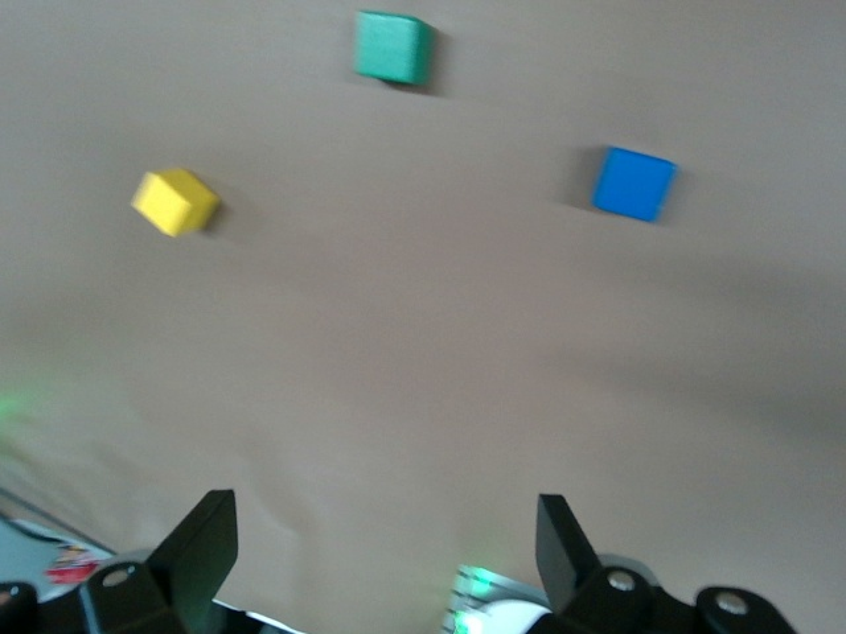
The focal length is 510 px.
From the camera's view, which way should the yellow cube at (172,197) not be slid if it is meant to get closer to the blue block at (632,185) sideways: left or right?
Answer: Left.
If the photo were rotated 90 degrees clockwise, which would be further left: the green cube at (394,42) or the yellow cube at (172,197)?
Answer: The yellow cube.
From the camera's view, would pushing the green cube at (394,42) on its right side make it slide toward the yellow cube at (172,197)?
Answer: Yes.
Which has less clearance from the photo's bottom edge, the green cube at (394,42) or the blue block at (632,185)?
Answer: The blue block.
If a box is put right beside the blue block at (632,185) on its right-hand side in the picture, is it horizontally closer to the green cube at (394,42) than the blue block at (632,185) is?
Answer: No.
